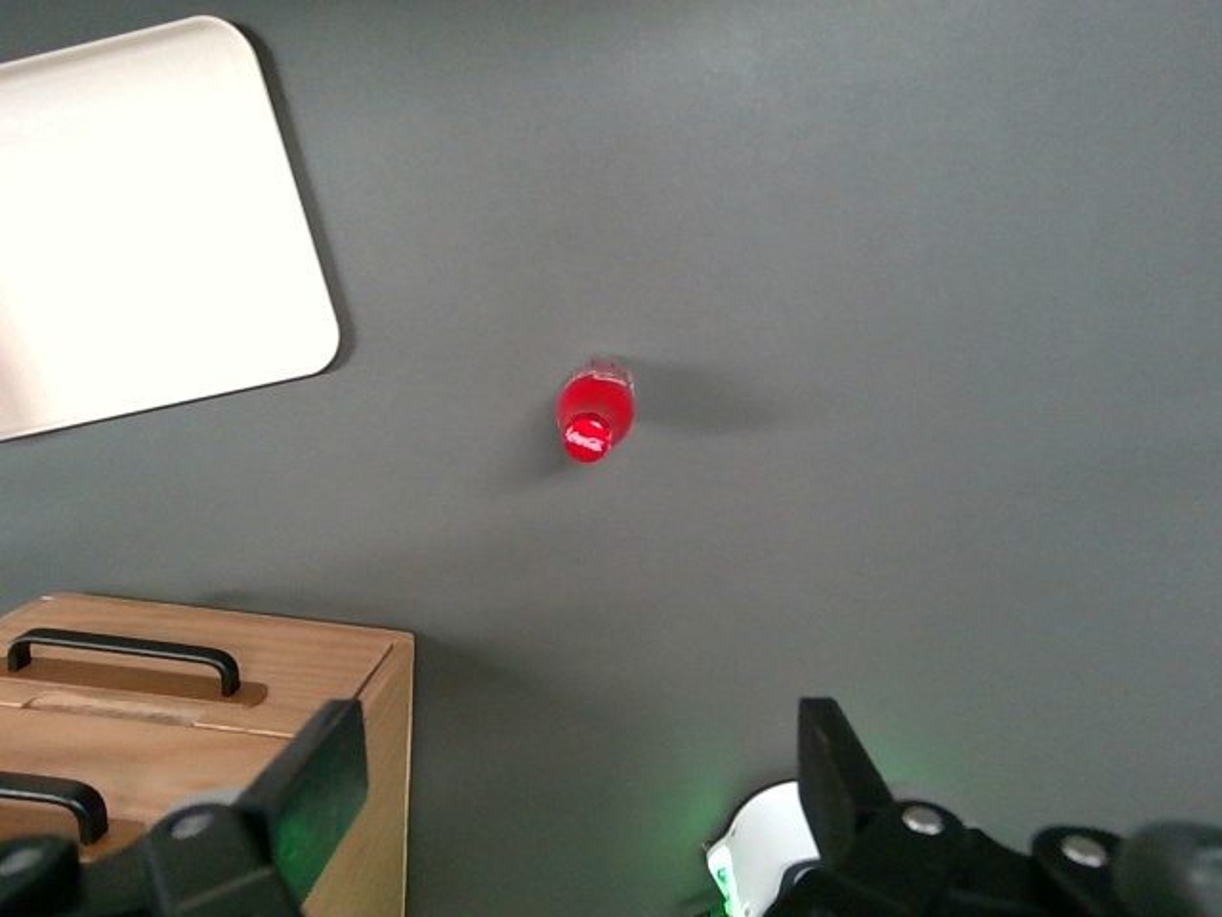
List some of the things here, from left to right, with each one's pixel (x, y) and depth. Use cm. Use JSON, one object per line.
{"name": "wooden drawer box", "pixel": [151, 736], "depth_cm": 47.8}
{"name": "white tray", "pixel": [157, 247], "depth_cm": 57.2}
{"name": "red bottle", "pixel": [596, 404], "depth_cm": 45.6}

